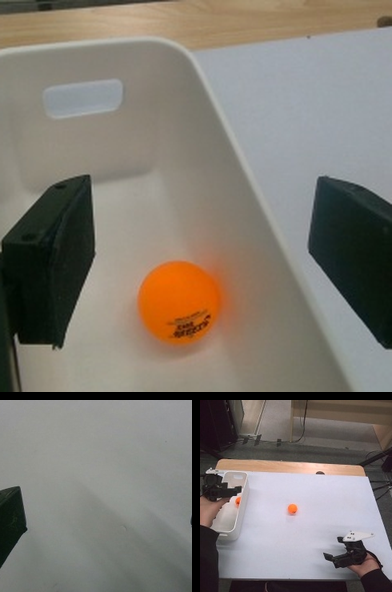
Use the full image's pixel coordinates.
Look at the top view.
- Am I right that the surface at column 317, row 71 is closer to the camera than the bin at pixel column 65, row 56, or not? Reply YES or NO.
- NO
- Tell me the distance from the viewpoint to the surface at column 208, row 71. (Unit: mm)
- About 307 millimetres.
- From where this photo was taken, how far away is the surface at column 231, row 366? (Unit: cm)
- Its depth is about 18.6 centimetres.
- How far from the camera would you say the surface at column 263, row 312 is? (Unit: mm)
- Around 146 millimetres.
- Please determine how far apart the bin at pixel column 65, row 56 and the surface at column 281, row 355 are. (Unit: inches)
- Around 6.1 inches, point to point.
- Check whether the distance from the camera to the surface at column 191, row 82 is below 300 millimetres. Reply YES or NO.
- YES
